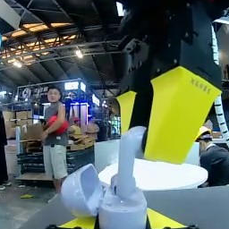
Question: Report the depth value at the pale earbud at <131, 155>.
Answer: 8.2 centimetres

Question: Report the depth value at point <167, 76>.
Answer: 7.1 centimetres

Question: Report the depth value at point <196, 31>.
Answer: 7.1 centimetres

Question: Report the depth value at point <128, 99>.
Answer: 10.5 centimetres

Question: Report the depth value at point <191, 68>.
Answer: 6.6 centimetres

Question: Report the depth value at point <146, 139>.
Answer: 7.7 centimetres

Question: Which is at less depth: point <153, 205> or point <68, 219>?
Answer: point <68, 219>

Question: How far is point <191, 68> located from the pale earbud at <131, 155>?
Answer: 4.5 centimetres

